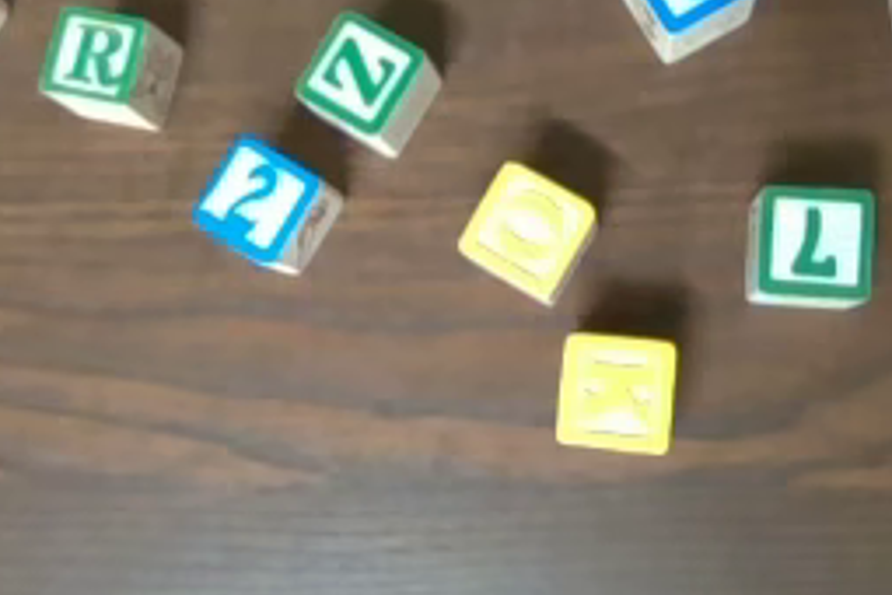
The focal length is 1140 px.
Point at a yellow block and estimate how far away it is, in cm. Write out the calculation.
Position in the image: (617, 369)
Opposite edges: (612, 448), (623, 336)
Size in pixels = sqrt((623 - 612)**2 + (448 - 336)**2) = 113 px
Actual size ~ 3.0 cm
Distance = focal length * actual size / size in pixels = 1140 * 3.0 / 113 = 30.3 cm
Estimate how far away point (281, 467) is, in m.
0.35
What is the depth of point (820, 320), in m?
0.33
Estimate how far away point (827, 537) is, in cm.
32.5
